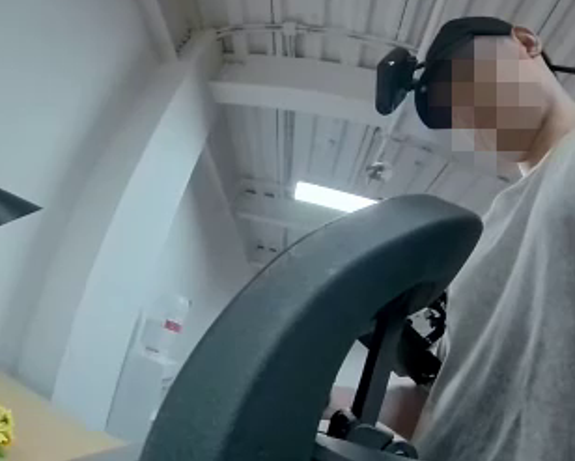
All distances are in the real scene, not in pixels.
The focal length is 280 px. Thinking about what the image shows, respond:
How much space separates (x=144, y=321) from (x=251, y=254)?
3.292 meters

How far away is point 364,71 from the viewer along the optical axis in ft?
6.003

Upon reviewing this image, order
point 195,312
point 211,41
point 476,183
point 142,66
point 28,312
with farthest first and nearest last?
point 195,312 → point 476,183 → point 211,41 → point 142,66 → point 28,312

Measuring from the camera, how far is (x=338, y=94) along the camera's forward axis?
5.644 ft

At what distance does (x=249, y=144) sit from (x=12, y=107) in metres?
2.188

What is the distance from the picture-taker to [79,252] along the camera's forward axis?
104.9 centimetres

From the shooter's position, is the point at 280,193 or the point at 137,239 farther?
the point at 280,193

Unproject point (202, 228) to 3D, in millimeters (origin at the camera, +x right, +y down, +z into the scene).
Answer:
(-870, -40, 2852)

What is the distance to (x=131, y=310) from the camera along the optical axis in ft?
4.424

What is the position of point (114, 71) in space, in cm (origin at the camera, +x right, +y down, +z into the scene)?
(-82.8, -86.3, 124.8)

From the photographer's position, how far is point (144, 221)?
1381 millimetres

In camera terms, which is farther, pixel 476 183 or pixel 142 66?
pixel 476 183

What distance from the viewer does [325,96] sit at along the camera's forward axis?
172.8 centimetres

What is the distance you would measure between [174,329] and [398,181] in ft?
7.872

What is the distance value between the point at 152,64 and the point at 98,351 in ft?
5.449

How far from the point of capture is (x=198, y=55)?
1619 mm

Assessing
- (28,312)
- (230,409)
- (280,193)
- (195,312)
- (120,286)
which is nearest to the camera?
(230,409)

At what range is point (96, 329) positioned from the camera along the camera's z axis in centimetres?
105.6

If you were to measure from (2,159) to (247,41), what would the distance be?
1.655 meters

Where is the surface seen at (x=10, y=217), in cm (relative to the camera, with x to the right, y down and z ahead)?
(-44.3, -5.0, 33.6)

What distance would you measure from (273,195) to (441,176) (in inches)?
74.15

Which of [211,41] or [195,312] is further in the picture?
[195,312]

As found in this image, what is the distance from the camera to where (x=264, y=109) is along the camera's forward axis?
93.64 inches
